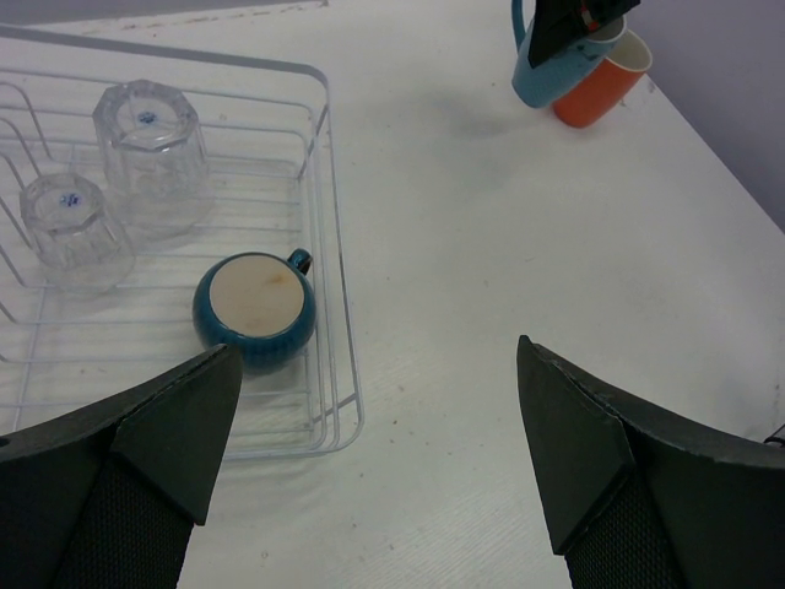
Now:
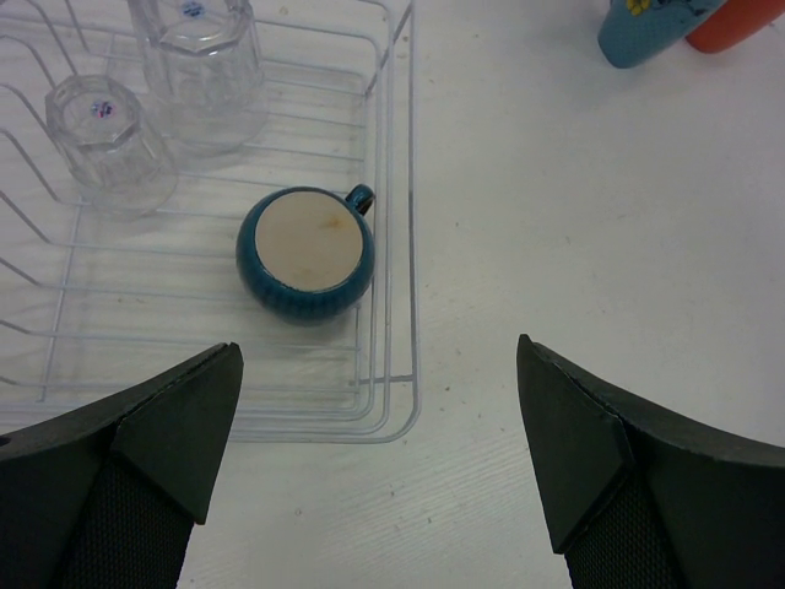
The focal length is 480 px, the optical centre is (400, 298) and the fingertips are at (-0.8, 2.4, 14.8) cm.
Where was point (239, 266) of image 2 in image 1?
[196, 325]
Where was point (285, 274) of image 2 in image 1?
[238, 324]
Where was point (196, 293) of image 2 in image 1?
[155, 358]
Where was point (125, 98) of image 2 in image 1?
[90, 190]
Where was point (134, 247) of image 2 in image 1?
[95, 321]
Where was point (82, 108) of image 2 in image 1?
[52, 201]
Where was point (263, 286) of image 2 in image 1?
[218, 338]
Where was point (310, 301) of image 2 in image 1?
[262, 346]
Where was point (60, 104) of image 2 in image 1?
[32, 198]
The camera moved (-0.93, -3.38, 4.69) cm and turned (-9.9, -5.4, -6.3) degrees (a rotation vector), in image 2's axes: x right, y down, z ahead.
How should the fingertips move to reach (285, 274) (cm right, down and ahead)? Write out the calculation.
Same point in image 1: (238, 324)
Lens distortion: small
With the camera's turn undone = (238, 324) rotated by (9.9, 5.4, 6.3) degrees = (289, 226)
Disparity in y = 226 - 274 = -48 px
Pixels from centre = 226 - 298 = -72 px
Depth = (focal length · move down - pixels from centre · move ahead) / disparity = (480 · (-3.38) - (-72) · 4.69) / (-48) = (-1622.4 - (-337.68)) / (-48) = -1284.72 / (-48) = 26.8 cm
Right of the camera = (x - centre x) · depth / focal length = (285 - 400) · 26.8 / 480 = -6.4 cm
Down from the camera = (y - centre y) · depth / focal length = (274 - 298) · 26.8 / 480 = -1.3 cm
Offset = (right, down, depth) - fingertips = (-6.4, -1.3, 26.8) - (-0.8, 2.4, 14.8) = (-5.6, -3.7, 12.0) cm
Between the fingers? no
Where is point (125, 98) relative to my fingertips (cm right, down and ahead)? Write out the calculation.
Same point in image 1: (90, 190)
Lens distortion: small
With the camera's turn undone = (90, 190) rotated by (9.9, 5.4, 6.3) degrees = (152, 75)
Disparity in x = 152 - 125 = 27 px
Pixels from centre = 152 - 400 = -248 px
Depth = (focal length · move right - pixels from centre · move ahead) / disparity = (480 · (-0.93) - (-248) · 4.69) / 27 = (-446.4 - (-1163.12)) / 27 = 716.72 / 27 = 26.5 cm
Right of the camera ≈ -15.4 cm
Down from the camera ≈ -11.1 cm
Offset = (right, down, depth) - fingertips = (-15.4, -11.1, 26.5) - (-0.8, 2.4, 14.8) = (-14.6, -13.5, 11.7) cm
Between the fingers? no
